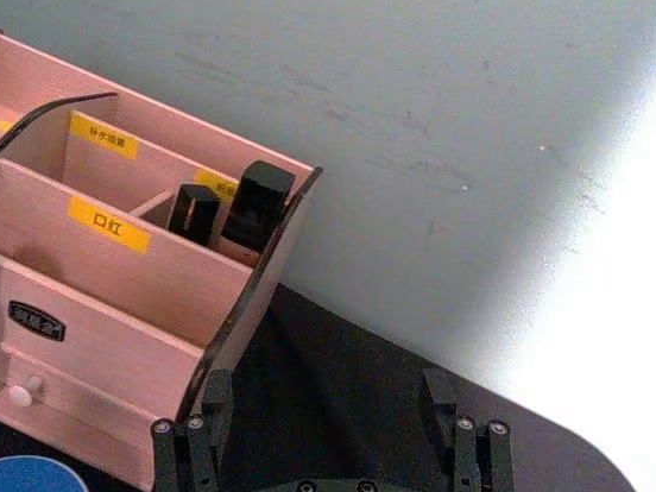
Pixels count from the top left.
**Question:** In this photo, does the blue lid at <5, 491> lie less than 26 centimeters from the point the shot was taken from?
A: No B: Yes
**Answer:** B: Yes

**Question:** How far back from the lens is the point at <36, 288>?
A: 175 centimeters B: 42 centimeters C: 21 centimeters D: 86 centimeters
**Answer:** C: 21 centimeters

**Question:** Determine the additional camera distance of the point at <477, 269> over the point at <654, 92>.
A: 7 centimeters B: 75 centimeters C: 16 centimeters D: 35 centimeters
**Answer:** A: 7 centimeters

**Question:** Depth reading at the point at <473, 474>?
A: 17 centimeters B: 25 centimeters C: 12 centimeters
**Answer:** C: 12 centimeters

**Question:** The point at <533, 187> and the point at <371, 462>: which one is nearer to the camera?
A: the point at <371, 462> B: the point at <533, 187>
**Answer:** A: the point at <371, 462>

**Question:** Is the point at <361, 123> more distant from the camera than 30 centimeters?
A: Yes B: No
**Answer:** A: Yes

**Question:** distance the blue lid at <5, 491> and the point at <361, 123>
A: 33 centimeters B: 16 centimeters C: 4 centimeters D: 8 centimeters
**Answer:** A: 33 centimeters

